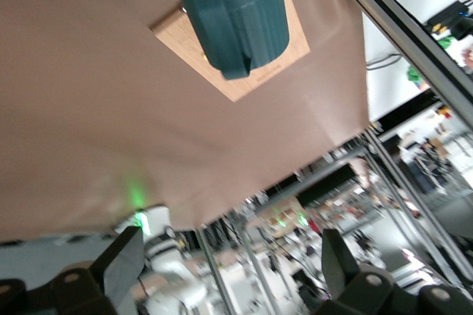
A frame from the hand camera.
(1) Relative to the gripper's current aim, how far over and up or down is the cup seen at (227, 10)?
A: 0.6 cm left; 13.7 cm up
B: 0.6 cm left; 13.7 cm down
Solution: A
(2) Tell me how much farther the gripper must advance to line up with the cup seen at (227, 10).
A: 1.3 cm
B: 2.5 cm
C: 0.7 cm
D: 4.5 cm
Solution: D
